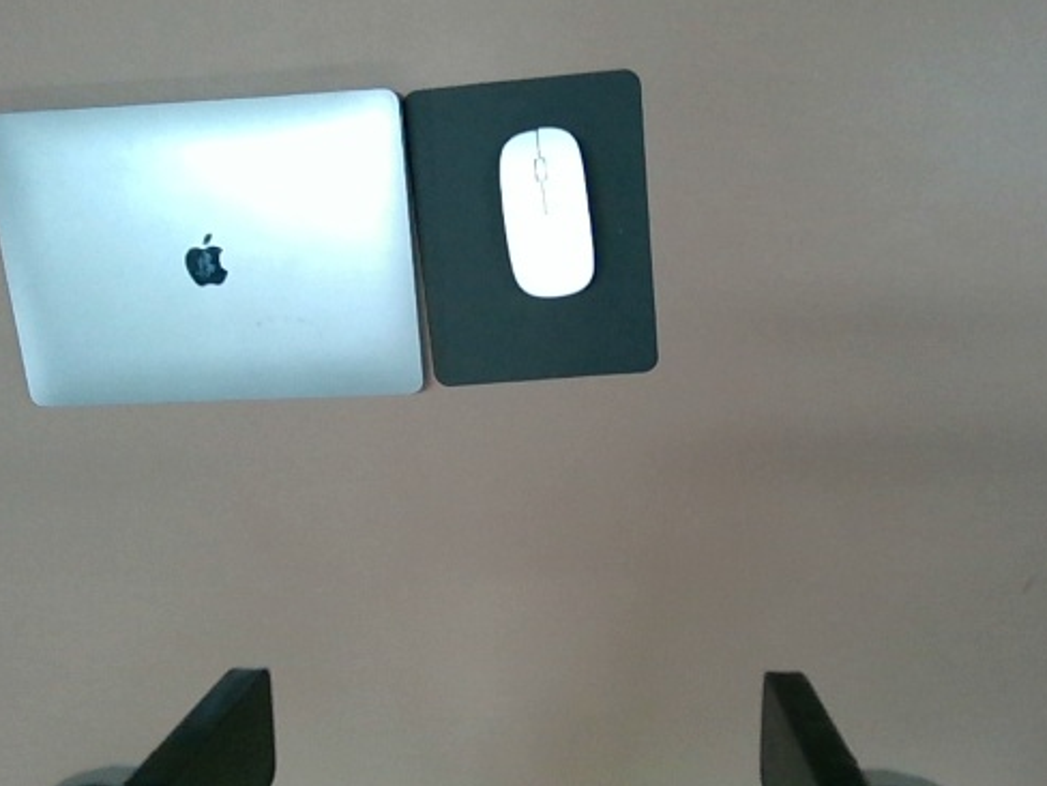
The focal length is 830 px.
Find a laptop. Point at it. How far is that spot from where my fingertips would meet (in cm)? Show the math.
Where the fingertips would meet: at (516, 714), depth ≈ 16.4 cm
Laptop: at (202, 250), depth ≈ 59.2 cm
Forward = object depth - fingertip depth = 59.2 - 16.4 = 42.8 cm
Right of the fingertips ≈ -25.1 cm
Down from the fingertips ≈ -16.9 cm
Distance = √(forward² + right² + down²) = √(42.8² + (-25.1)² + (-16.9)²) = 52.4 cm
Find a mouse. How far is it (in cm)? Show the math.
Pixel: (546, 202)
Edges: (537, 130), (556, 296)
Apparent size = √((556 - 537)² + (296 - 130)²) = 167 px
True size ≈ 11.4 cm
Distance from the camera = focal length · true size / apparent size = 830 · 11.4 / 167 = 56.7 cm
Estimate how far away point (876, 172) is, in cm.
56.8
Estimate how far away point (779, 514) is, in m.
0.625
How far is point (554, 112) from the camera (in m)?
0.568
